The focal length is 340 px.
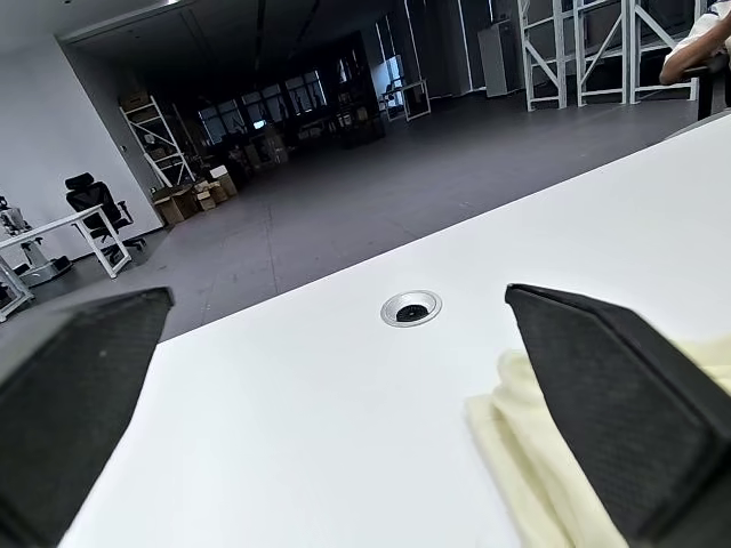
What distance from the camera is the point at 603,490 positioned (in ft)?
0.199

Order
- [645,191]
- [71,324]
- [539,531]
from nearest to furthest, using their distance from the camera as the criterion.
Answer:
[71,324] → [539,531] → [645,191]

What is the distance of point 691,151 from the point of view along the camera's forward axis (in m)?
0.478

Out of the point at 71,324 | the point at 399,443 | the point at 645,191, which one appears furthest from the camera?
the point at 645,191

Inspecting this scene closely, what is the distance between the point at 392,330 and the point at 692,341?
221mm

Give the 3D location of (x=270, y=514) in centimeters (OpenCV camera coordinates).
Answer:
(-5.7, 13.7, 21.0)

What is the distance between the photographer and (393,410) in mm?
253

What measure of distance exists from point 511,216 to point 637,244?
168 millimetres

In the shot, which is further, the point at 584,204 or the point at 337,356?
the point at 584,204

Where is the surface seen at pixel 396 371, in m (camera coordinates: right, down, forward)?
(0.028, 0.069, 0.289)

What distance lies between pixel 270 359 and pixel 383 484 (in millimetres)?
186

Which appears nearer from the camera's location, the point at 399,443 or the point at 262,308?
the point at 399,443

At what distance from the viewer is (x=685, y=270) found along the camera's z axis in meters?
0.295

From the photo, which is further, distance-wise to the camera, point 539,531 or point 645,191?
point 645,191

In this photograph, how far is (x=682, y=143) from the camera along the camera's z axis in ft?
1.668

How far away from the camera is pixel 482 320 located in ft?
1.034

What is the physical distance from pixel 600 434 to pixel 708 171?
1.810ft

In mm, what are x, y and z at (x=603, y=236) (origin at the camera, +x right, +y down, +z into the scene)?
(261, -57, 377)

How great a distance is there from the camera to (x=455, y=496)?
189 mm

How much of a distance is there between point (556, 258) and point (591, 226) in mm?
79

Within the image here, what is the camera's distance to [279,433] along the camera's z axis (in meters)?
0.264

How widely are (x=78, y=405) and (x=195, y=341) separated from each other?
1.289 ft

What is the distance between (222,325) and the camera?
0.440 m
